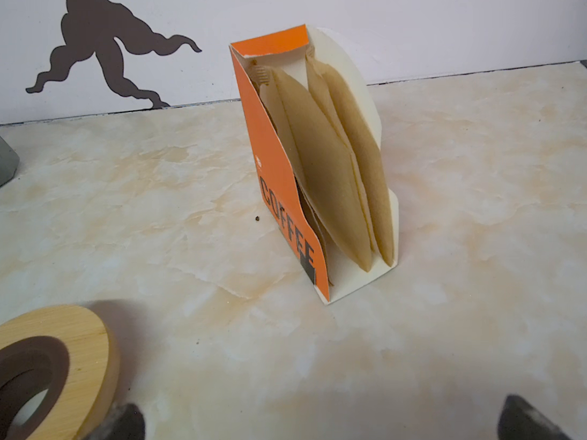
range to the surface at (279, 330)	0.21m
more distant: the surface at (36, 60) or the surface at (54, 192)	the surface at (36, 60)
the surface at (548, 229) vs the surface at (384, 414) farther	the surface at (548, 229)
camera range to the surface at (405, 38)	0.42m
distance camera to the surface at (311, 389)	0.19m
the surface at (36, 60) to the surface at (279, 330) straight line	0.51m
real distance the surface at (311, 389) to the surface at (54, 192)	0.32m
